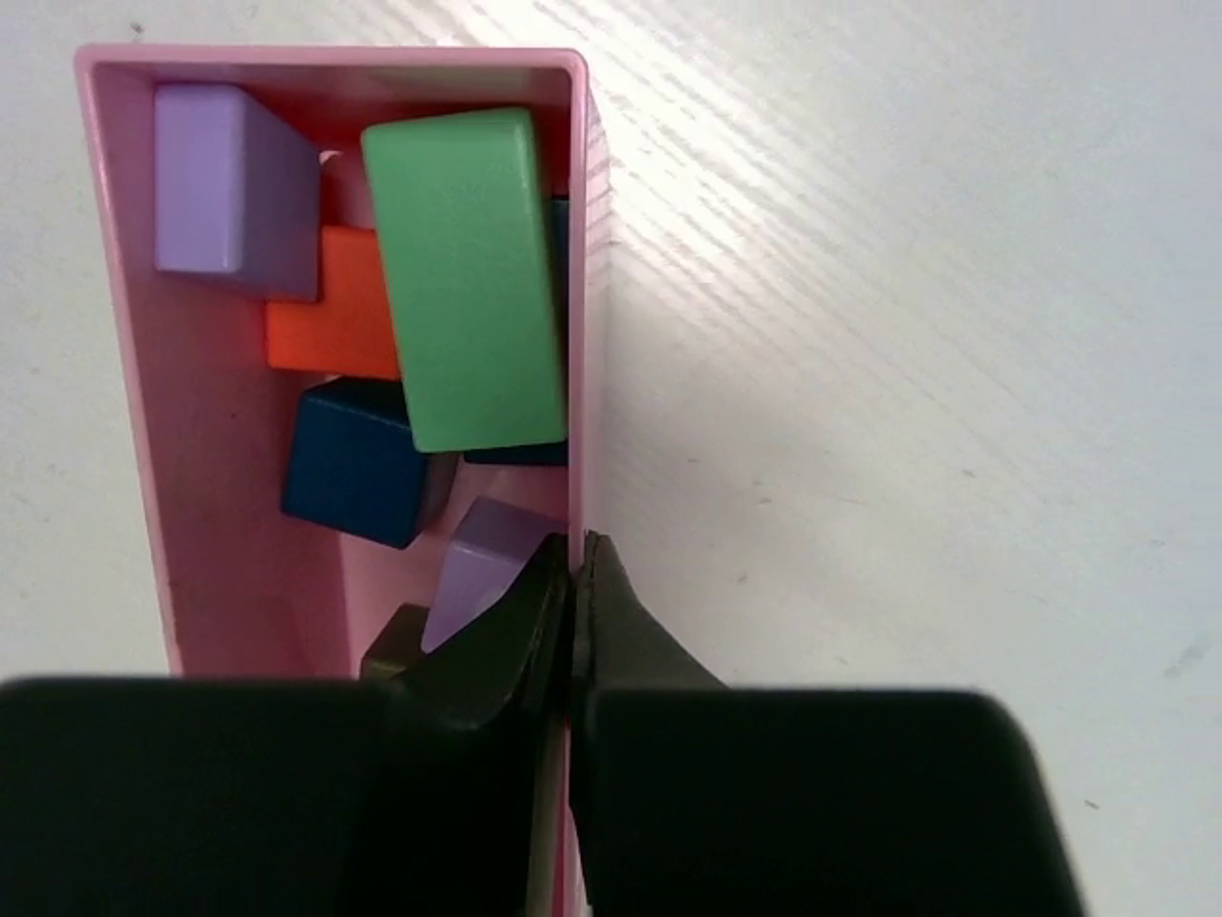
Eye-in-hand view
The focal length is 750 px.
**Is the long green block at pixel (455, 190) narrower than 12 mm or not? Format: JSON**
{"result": false}

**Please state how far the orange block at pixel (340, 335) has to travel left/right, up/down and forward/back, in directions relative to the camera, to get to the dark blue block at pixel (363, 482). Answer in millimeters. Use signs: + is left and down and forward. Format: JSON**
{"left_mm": -3, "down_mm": 31, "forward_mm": 5}

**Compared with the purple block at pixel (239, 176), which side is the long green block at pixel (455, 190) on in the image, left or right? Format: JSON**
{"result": "right"}

